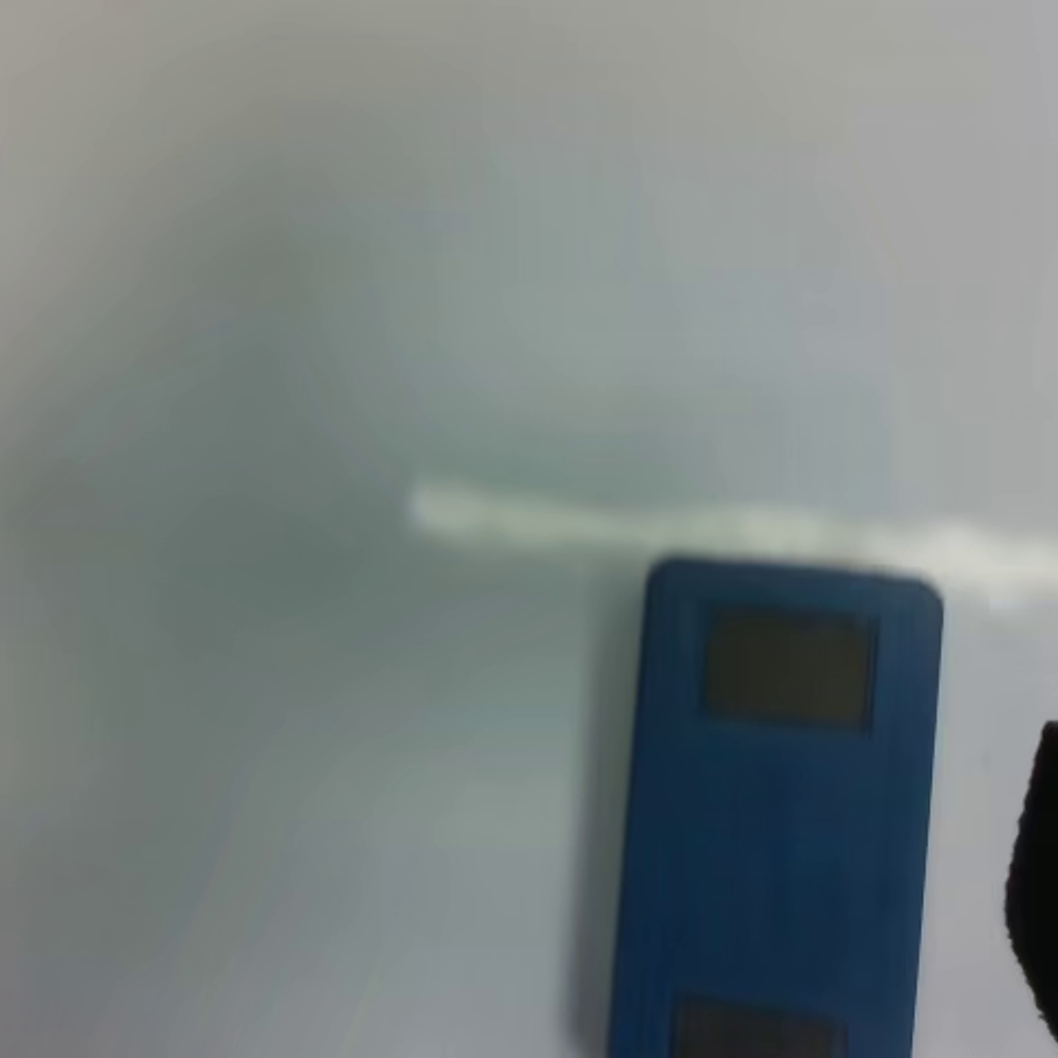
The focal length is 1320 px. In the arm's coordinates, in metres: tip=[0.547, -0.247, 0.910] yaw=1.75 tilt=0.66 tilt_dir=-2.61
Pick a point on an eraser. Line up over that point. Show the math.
Eraser: at (776, 818)
Spot straight below the gripper: (635, 854)
Gap right in the image ≈ 0.026 m
Gap up in the image ≈ 0.007 m
Image right, in the arm's axes = (cos(yaw), sin(yaw)) = (cos(1.75), sin(1.75)) = (-0.178, 0.984)
Image up, in the arm's axes = (-sin(yaw), cos(yaw)) = (-0.984, -0.178)
Move = gap right · image right + gap up · image up = 0.026 · (-0.178, 0.984) + 0.007 · (-0.984, -0.178) = (-0.012, 0.024) m
Target = tip + move = (0.547, -0.247) + (-0.012, 0.024) = (0.535, -0.223) m
Length of the move = √((-0.012)² + 0.024²) = 0.027 m
Lined up already (within 0.02 m)? 0.027 ≥ 0.02, so no
